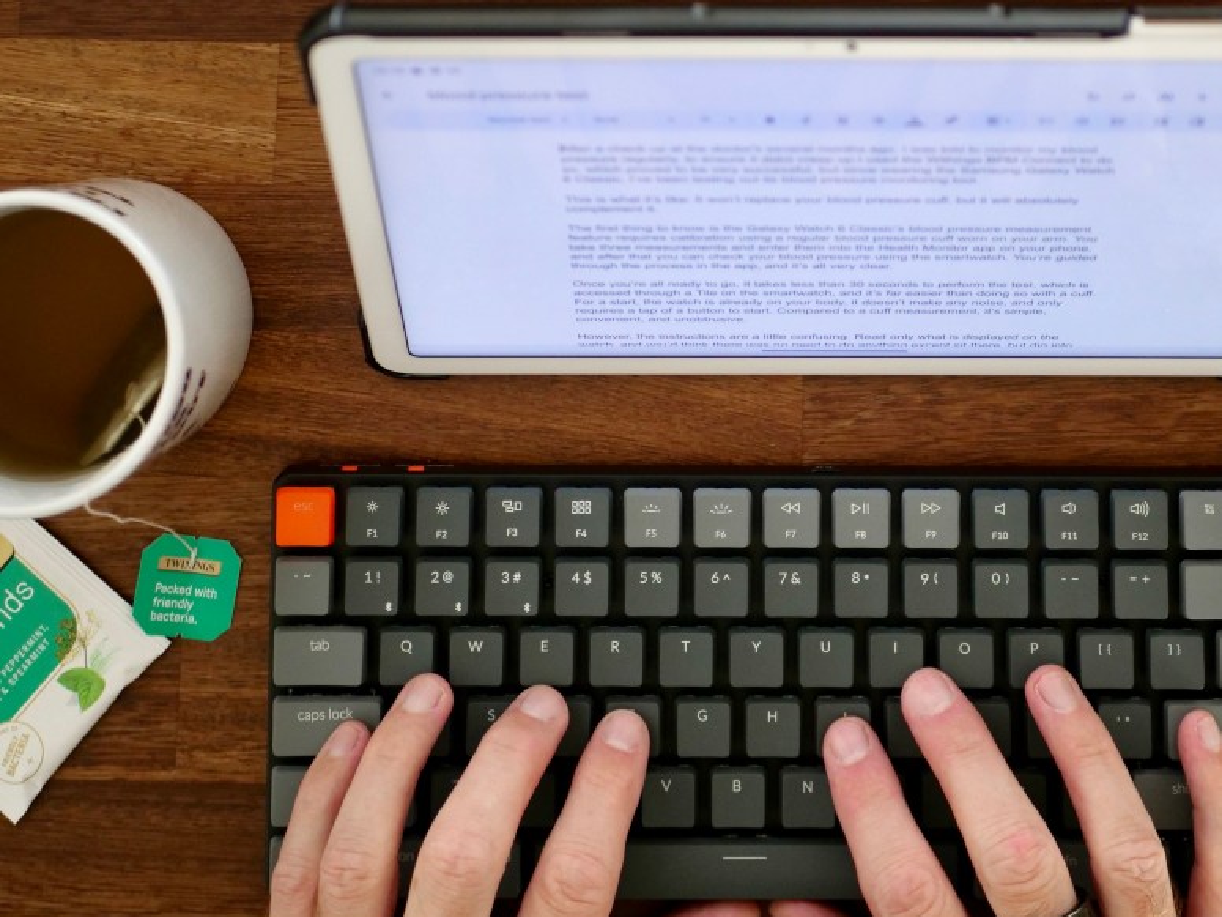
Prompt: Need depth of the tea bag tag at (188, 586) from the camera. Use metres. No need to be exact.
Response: It's 0.42 m away.

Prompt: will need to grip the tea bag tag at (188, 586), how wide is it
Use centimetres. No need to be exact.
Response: Something like 3 cm.

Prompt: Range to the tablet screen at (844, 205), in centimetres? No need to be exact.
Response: I'd say 36 cm.

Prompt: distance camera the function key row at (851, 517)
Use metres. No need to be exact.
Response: Approximately 0.40 m.

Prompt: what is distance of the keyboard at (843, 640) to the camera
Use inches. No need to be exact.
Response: 16 in or so.

